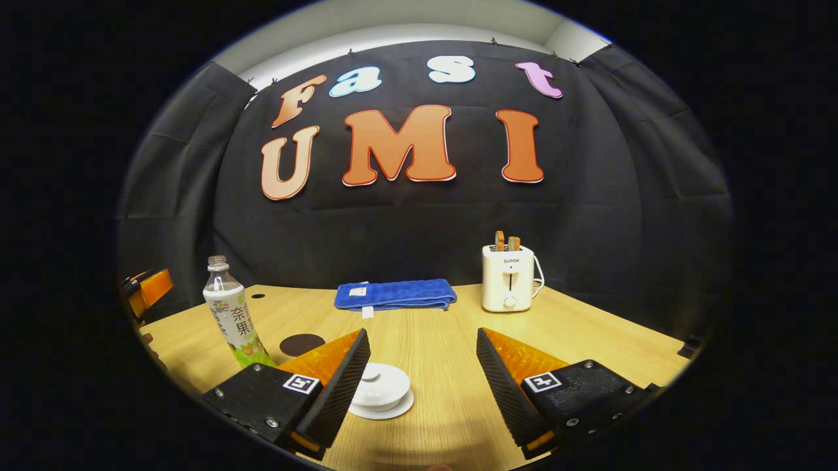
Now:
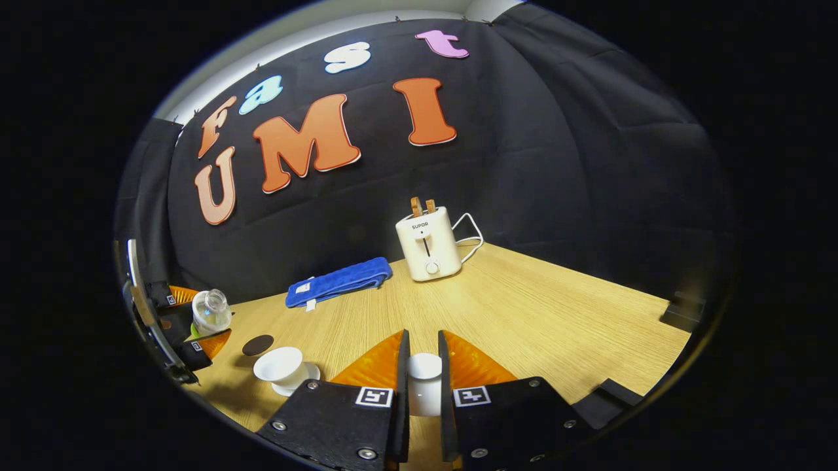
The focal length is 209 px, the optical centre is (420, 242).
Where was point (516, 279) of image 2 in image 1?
[581, 323]
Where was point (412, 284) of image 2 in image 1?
[482, 313]
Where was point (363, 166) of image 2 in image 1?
[453, 186]
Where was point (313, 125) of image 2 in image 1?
[414, 130]
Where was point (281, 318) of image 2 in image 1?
[330, 319]
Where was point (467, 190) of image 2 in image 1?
[539, 233]
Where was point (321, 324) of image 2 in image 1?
[387, 336]
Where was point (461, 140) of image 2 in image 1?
[545, 184]
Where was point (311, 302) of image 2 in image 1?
[368, 309]
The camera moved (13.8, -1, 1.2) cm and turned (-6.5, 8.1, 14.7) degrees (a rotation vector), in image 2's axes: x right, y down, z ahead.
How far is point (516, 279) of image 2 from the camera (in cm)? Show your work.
Match in image 1: (581, 323)
Lens distortion: too large to triangulate
Depth ≈ 34.4 cm
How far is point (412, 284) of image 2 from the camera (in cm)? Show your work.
Match in image 1: (482, 313)
Lens distortion: too large to triangulate
Depth ≈ 48.6 cm
